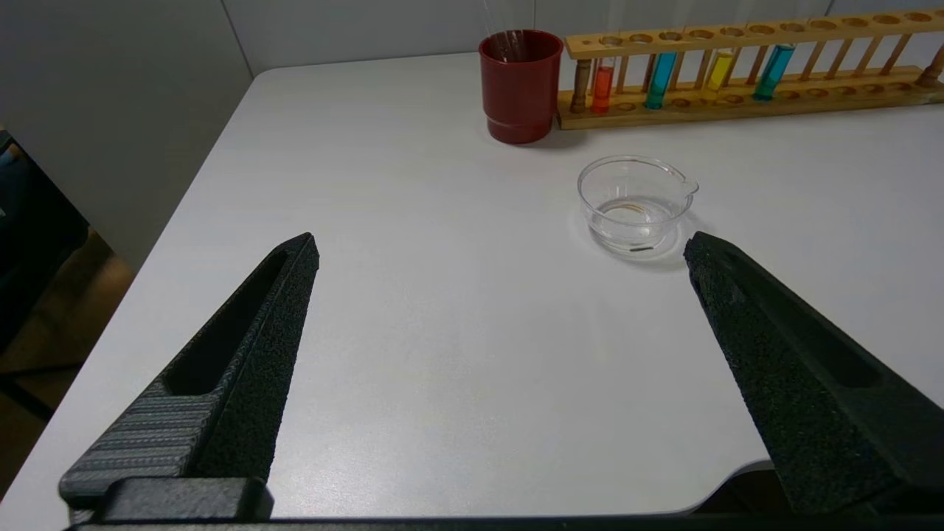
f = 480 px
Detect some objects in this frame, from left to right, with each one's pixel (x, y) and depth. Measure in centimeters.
- glass stirring rod: [507, 42]; 47.3 cm
- dark red cup: [520, 98]; 45.1 cm
- clear glass dish: [631, 203]; 40.9 cm
- blue test tube: [665, 62]; 46.6 cm
- yellow test tube: [722, 63]; 48.2 cm
- blue test tube: [775, 67]; 47.5 cm
- wooden test tube rack: [852, 65]; 53.2 cm

